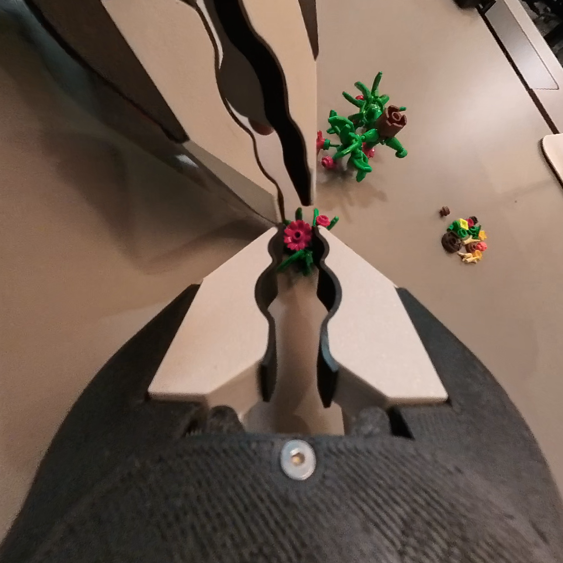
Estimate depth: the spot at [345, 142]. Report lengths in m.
0.173
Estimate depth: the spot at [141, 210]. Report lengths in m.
0.145
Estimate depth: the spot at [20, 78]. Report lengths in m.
0.139
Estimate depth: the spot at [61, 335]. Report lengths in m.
0.123
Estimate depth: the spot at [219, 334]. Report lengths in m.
0.081
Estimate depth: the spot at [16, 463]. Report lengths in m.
0.111
